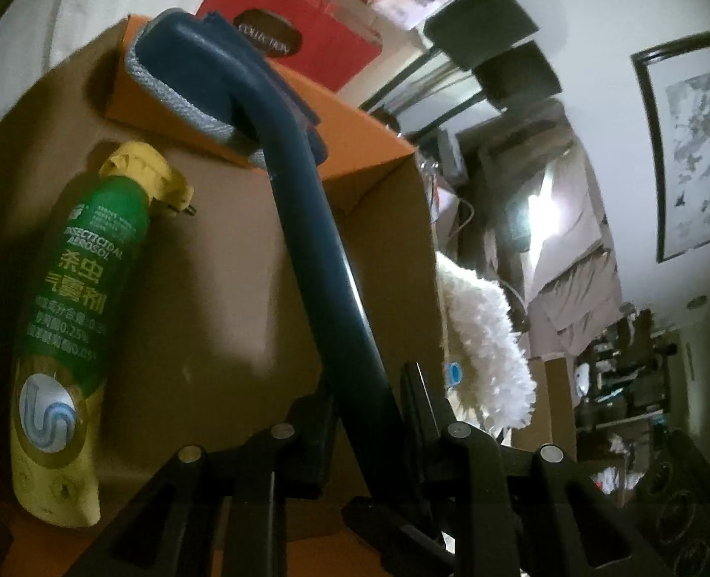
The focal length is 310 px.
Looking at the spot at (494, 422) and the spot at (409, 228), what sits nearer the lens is the spot at (409, 228).
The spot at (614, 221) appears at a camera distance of 123 centimetres.
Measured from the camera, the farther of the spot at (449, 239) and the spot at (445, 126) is the spot at (445, 126).
